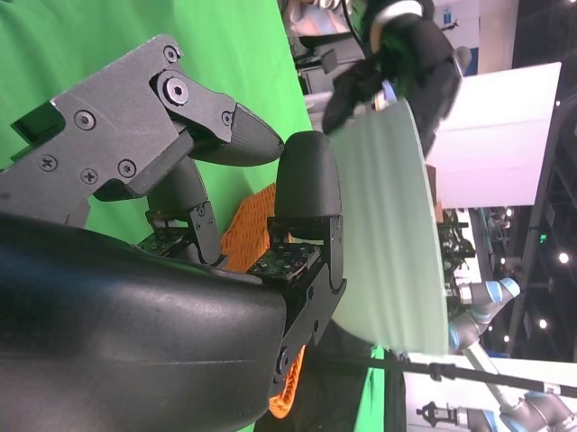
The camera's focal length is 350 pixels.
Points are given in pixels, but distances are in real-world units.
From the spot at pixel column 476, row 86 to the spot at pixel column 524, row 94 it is 0.3 m.
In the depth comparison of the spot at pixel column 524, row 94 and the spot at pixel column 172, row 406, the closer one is the spot at pixel column 172, row 406.
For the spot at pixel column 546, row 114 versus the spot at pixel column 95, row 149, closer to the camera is the spot at pixel column 95, row 149.
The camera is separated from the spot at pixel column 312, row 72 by 2.4 m.
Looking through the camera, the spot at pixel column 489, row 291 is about 1.2 m away.
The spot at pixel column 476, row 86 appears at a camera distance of 2.1 m.
